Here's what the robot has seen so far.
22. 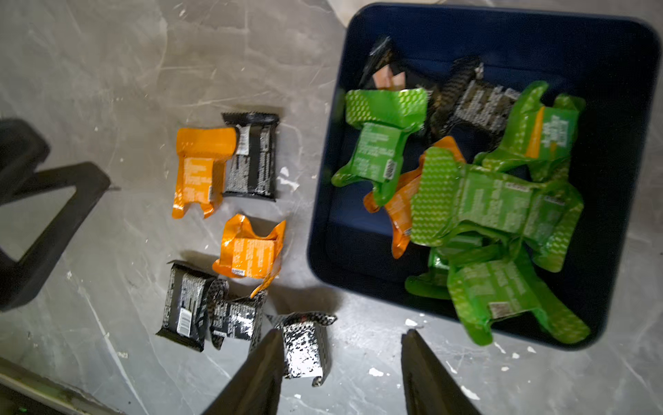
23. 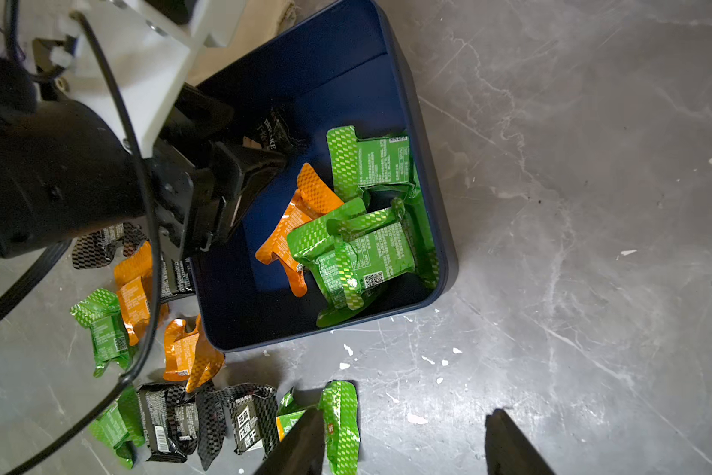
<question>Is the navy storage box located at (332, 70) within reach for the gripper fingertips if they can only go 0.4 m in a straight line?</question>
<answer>Yes.</answer>
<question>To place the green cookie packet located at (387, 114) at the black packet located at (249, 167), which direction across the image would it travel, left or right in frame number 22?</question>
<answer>Left.</answer>
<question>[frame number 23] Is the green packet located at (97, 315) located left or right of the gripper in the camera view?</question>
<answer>Left.</answer>
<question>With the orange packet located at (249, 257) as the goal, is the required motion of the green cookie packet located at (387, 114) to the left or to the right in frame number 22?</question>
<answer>Left.</answer>
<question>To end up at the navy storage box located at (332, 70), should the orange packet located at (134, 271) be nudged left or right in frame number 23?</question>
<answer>Right.</answer>
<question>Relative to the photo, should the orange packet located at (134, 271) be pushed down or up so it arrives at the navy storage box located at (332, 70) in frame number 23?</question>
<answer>Up.</answer>
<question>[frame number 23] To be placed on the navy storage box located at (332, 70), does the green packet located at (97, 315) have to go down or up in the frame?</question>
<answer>Up.</answer>
